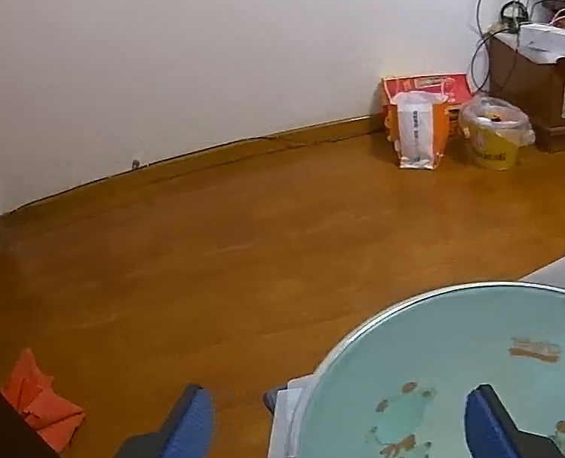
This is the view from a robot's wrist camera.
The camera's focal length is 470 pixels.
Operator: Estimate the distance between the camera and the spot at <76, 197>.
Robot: 198 cm
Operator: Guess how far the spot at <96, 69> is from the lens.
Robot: 175 cm
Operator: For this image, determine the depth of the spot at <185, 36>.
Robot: 173 cm
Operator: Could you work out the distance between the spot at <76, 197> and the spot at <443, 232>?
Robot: 157 cm
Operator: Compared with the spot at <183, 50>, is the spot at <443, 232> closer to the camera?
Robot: Yes
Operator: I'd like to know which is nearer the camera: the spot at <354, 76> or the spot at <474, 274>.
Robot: The spot at <474, 274>
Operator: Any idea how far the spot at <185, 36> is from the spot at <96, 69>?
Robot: 39 cm
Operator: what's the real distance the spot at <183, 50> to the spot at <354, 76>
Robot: 72 cm
